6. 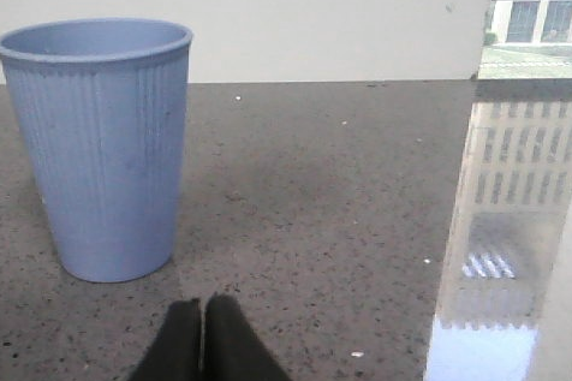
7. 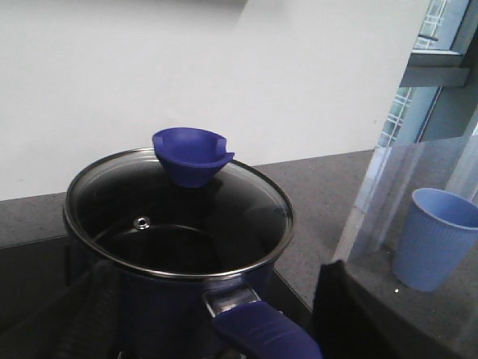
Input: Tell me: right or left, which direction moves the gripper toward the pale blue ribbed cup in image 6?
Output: Left
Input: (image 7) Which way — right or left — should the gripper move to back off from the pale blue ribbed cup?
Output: Left
